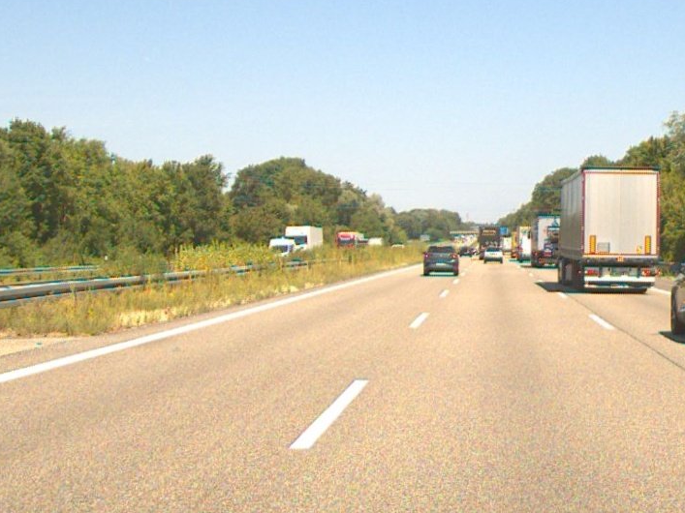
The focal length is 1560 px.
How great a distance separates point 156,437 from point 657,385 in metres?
6.52

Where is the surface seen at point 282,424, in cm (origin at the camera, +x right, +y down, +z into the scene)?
(-50, 137, 1352)

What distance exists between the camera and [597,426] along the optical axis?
13.1 metres

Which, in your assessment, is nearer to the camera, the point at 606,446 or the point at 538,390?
the point at 606,446

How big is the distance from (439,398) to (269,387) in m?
2.13

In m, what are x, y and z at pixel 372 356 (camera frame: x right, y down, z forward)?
(0.41, 1.29, 21.18)

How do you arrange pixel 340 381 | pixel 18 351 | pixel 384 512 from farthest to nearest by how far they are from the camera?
pixel 18 351
pixel 340 381
pixel 384 512

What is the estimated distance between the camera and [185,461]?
11183mm

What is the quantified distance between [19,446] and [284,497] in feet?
10.5

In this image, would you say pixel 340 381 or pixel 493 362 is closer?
pixel 340 381

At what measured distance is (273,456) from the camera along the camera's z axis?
11.4 metres

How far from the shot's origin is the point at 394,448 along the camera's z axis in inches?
464

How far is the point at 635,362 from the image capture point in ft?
66.4

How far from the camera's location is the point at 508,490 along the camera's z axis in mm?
9798

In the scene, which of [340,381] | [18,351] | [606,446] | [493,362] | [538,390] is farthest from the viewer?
[18,351]

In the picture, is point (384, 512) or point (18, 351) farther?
point (18, 351)

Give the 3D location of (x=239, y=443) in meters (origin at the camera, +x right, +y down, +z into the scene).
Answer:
(-0.78, 1.36, 12.12)

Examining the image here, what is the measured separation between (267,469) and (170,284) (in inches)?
1019

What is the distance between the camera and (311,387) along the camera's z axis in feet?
55.2

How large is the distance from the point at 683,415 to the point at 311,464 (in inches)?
176

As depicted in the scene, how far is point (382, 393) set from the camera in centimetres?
1619

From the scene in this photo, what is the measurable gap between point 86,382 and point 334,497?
8359 millimetres

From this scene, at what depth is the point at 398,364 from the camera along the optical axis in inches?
793
